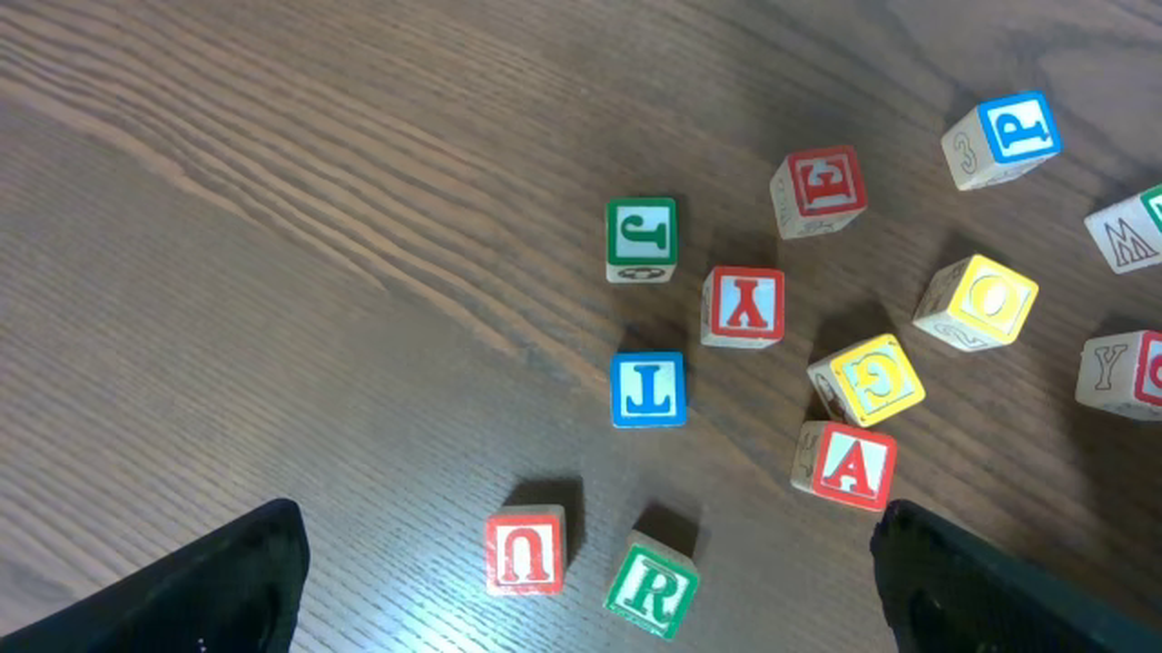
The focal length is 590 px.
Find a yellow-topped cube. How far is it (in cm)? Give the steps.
Position in the image: (865, 380)
Edge pixels: (849, 346), (884, 418)
Size in pixels = sqrt((884 - 849)**2 + (418 - 346)**2) = 80 px
Actual size ~ 3.2 cm
Depth = focal length * actual size / size in pixels = 590 * 3.2 / 80 = 23.6 cm
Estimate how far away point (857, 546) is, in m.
0.257
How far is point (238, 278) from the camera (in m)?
0.289
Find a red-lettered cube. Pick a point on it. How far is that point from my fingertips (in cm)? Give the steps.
Where the fingertips would meet: at (579, 536), depth ~ 9.5 cm
Red-lettered cube: at (527, 526), depth ~ 23.5 cm
Forward = object depth - fingertip depth = 23.5 - 9.5 = 14.0 cm
Right of the fingertips ~ -2.2 cm
Down from the fingertips ~ 4.6 cm
Total distance = sqrt(forward**2 + right**2 + down**2) = sqrt(14.0**2 + (-2.2)**2 + 4.6**2) = 14.9 cm
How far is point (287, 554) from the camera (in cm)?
9.2
